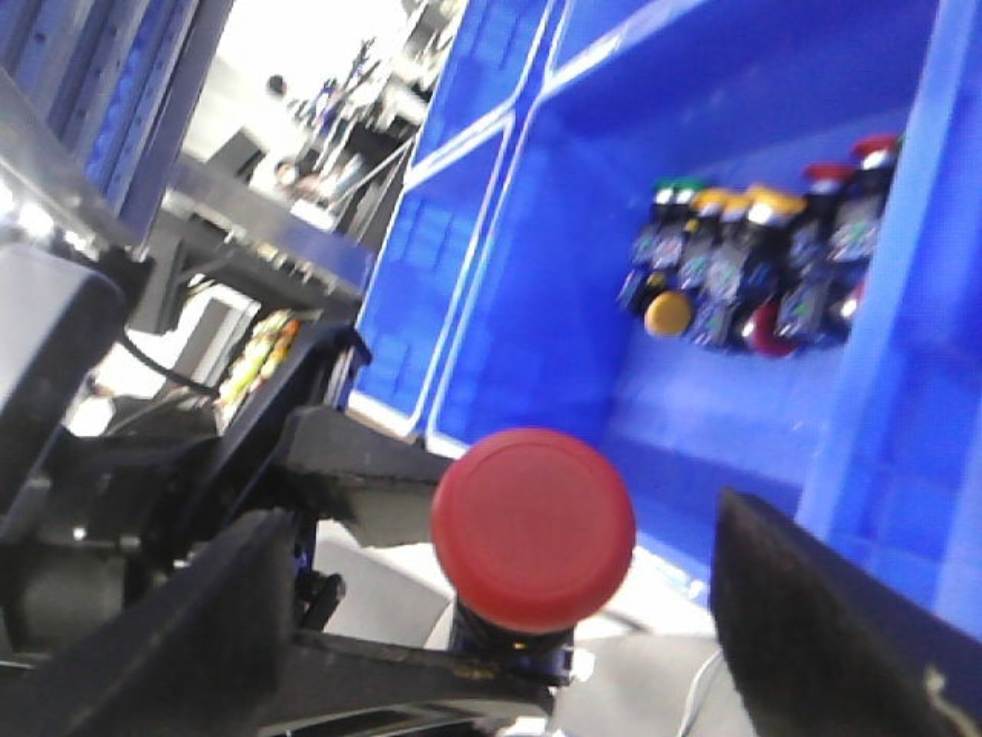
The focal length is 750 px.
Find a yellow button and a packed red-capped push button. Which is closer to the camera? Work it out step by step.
Yellow button: at (669, 313), depth ≈ 61.3 cm
Packed red-capped push button: at (533, 515), depth ≈ 13.1 cm
Depths: 13.1 < 61.3
Closer: packed red-capped push button
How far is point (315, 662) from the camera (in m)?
0.16
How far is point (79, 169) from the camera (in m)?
0.46
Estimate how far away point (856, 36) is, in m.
0.44
